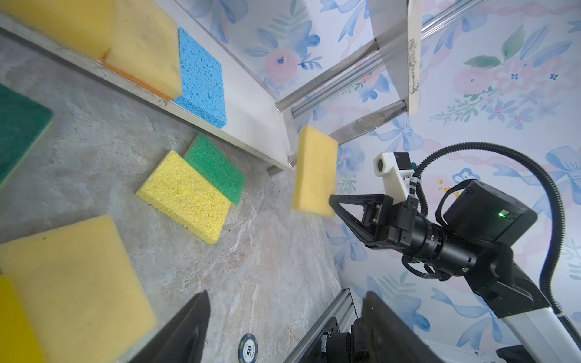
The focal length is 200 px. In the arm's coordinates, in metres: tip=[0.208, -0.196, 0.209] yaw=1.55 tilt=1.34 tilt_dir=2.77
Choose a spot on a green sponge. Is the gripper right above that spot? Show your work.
Green sponge: pixel (202, 156)
Spot straight below the gripper: (106, 334)
Gap right in the image: about 0.028 m
Gap up in the image: about 0.229 m
Image right, in the arm's axes = (cos(yaw), sin(yaw)) = (cos(1.55), sin(1.55)) = (0.021, 1.000)
Image up, in the arm's axes = (-sin(yaw), cos(yaw)) = (-1.000, 0.021)
Move = gap right * image right + gap up * image up = 0.028 * (0.021, 1.000) + 0.229 * (-1.000, 0.021) = (-0.228, 0.033) m
Goal = tip + move = (0.208, -0.196) + (-0.228, 0.033) = (-0.020, -0.163) m
Distance to move = sqrt((-0.228)^2 + 0.033^2) = 0.230 m
Lined up (within 0.02 m)? 0.230 >= 0.02, so no
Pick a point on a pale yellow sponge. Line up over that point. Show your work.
Pale yellow sponge: pixel (174, 189)
Spot straight below the gripper: (106, 334)
Gap right in the image: about 0.008 m
Gap up in the image: about 0.153 m
Image right, in the arm's axes = (cos(yaw), sin(yaw)) = (cos(1.55), sin(1.55)) = (0.021, 1.000)
Image up, in the arm's axes = (-sin(yaw), cos(yaw)) = (-1.000, 0.021)
Move = gap right * image right + gap up * image up = 0.008 * (0.021, 1.000) + 0.153 * (-1.000, 0.021) = (-0.153, 0.011) m
Goal = tip + move = (0.208, -0.196) + (-0.153, 0.011) = (0.055, -0.185) m
Distance to move = sqrt((-0.153)^2 + 0.011^2) = 0.153 m
Lined up already (within 0.02 m)? 0.153 >= 0.02, so no
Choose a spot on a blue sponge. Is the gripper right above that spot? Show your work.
Blue sponge: pixel (200, 99)
Spot straight below the gripper: (106, 334)
Gap right in the image: about -0.031 m (measured parallel to the ground, though from here the point appears right of the landing spot)
Gap up in the image: about 0.246 m
Image right, in the arm's axes = (cos(yaw), sin(yaw)) = (cos(1.55), sin(1.55)) = (0.021, 1.000)
Image up, in the arm's axes = (-sin(yaw), cos(yaw)) = (-1.000, 0.021)
Move = gap right * image right + gap up * image up = -0.031 * (0.021, 1.000) + 0.246 * (-1.000, 0.021) = (-0.247, -0.026) m
Goal = tip + move = (0.208, -0.196) + (-0.247, -0.026) = (-0.039, -0.222) m
Distance to move = sqrt((-0.247)^2 + (-0.026)^2) = 0.248 m
Lined up (within 0.02 m)? 0.248 >= 0.02, so no
